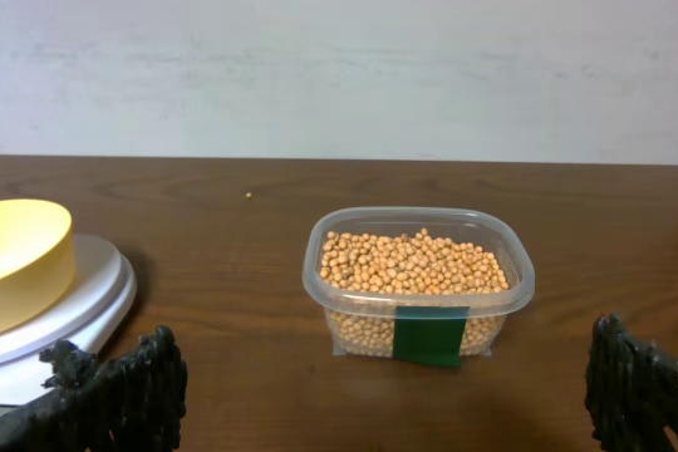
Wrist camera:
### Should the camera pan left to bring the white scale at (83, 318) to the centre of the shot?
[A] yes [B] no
A

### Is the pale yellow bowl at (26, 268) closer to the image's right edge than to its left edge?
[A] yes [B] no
B

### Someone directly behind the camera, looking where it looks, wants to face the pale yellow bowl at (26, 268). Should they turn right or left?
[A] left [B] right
A

